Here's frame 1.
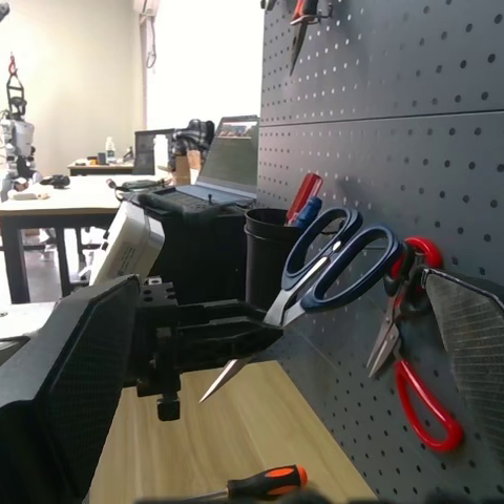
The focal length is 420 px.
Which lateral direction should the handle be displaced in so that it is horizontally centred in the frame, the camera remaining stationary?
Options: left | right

left

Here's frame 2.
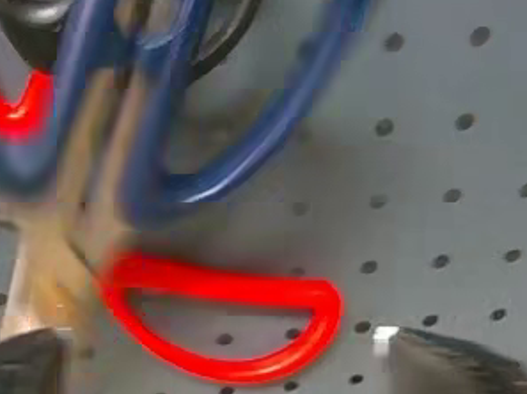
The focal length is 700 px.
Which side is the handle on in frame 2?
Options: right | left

left

